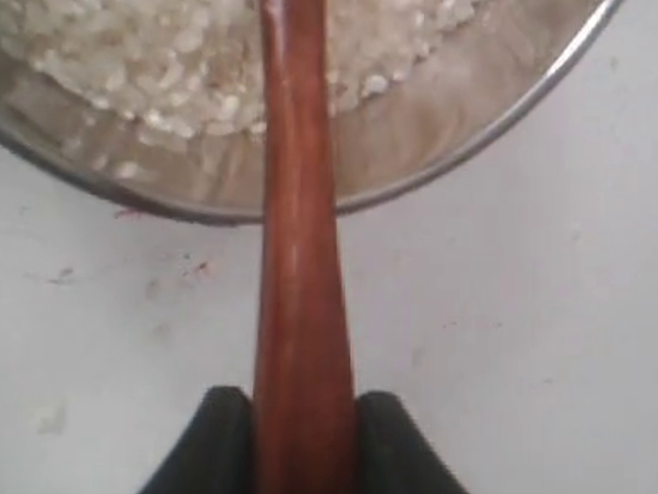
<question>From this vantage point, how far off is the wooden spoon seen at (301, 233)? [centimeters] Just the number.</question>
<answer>10.3</answer>
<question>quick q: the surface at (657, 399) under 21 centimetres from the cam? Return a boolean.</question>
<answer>false</answer>
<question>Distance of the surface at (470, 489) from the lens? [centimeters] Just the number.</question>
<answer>33.0</answer>
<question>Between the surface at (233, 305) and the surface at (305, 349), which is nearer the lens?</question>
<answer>surface at (305, 349)</answer>
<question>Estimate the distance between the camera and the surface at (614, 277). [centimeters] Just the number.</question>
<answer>32.8</answer>
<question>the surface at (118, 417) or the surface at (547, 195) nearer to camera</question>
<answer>surface at (118, 417)</answer>
